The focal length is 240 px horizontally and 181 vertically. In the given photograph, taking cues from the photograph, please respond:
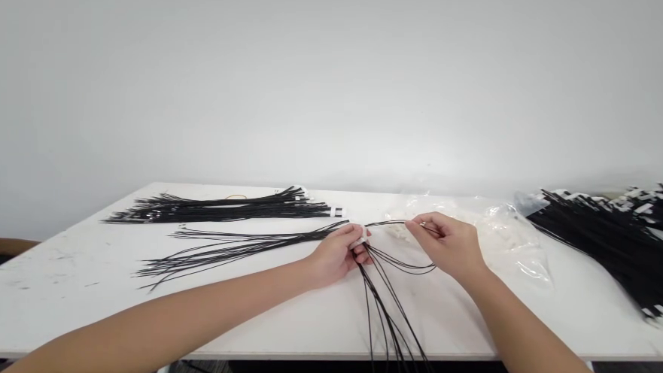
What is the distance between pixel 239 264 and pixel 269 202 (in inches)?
7.46

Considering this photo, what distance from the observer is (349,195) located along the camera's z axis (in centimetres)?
55.1

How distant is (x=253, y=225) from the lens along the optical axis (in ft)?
1.480

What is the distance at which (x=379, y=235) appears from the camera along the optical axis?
43.9cm

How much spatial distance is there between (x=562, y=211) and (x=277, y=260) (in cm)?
59.3

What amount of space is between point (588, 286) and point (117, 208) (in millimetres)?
820

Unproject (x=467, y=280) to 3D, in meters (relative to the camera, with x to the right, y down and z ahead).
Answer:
(0.157, 0.143, 0.263)

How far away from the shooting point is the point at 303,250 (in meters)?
0.392

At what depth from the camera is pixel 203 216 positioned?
47.6 centimetres

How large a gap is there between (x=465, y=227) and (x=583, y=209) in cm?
42.3

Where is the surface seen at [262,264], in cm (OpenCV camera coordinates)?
(-10.0, 15.3, 36.6)

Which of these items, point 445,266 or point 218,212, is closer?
point 445,266

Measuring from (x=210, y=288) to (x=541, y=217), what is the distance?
2.028 ft

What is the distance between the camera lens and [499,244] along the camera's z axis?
39.3cm

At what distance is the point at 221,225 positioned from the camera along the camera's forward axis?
453 millimetres

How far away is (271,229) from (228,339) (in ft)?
0.676

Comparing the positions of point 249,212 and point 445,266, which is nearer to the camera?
point 445,266

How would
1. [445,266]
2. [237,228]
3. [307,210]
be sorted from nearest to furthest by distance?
[445,266]
[237,228]
[307,210]

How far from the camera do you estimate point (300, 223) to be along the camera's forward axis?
452 mm

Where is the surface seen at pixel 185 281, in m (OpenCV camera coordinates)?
(-0.193, 0.168, 0.342)

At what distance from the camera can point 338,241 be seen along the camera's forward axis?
1.079ft

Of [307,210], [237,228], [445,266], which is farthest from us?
[307,210]
